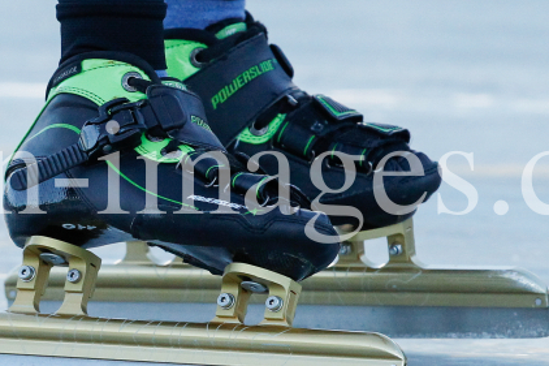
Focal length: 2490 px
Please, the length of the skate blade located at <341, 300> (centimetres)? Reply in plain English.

It comes to about 44 centimeters.

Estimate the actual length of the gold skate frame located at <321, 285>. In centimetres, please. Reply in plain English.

around 44 centimeters

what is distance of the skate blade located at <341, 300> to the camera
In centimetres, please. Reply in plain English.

203 centimeters from the camera.

